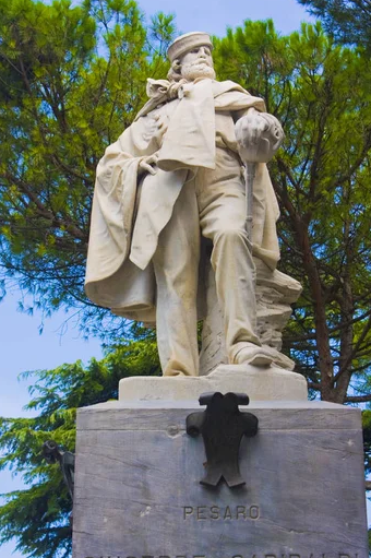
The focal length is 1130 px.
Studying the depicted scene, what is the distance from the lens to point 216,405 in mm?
4349

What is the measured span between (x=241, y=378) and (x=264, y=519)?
1.99 ft

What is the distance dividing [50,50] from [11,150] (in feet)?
3.18

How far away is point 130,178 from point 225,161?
18.2 inches

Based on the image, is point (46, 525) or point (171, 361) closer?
point (171, 361)

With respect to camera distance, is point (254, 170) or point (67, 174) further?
point (67, 174)

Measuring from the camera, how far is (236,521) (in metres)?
4.29

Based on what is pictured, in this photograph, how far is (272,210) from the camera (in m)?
5.47

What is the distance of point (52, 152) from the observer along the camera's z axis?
399 inches

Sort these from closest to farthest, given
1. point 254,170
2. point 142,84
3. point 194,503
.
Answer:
point 194,503, point 254,170, point 142,84

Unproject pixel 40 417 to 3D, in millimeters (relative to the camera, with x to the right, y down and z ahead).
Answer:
(-1734, 1662, 13570)

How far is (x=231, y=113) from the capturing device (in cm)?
559

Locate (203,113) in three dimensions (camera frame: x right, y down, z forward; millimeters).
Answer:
(84, -774, 5289)

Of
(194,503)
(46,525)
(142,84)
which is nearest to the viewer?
(194,503)

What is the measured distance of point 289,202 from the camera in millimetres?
10082

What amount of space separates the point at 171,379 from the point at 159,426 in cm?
33

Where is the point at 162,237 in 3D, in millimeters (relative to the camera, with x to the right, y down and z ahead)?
(-106, -188, 5122)

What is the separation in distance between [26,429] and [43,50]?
445cm

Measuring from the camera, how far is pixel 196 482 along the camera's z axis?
434cm

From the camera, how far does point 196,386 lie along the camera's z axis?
15.4ft

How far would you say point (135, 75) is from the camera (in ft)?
33.6

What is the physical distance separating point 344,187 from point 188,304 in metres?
5.72
